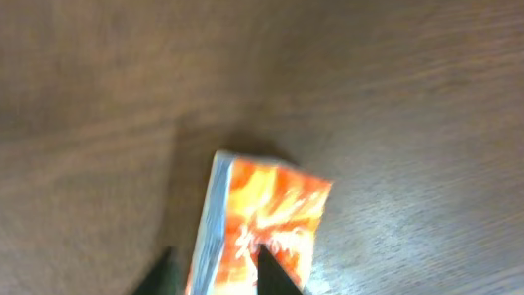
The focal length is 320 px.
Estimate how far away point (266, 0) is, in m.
0.158
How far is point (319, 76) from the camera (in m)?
0.170
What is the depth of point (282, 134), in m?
0.168
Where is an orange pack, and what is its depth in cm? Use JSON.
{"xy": [263, 207], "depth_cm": 13.5}
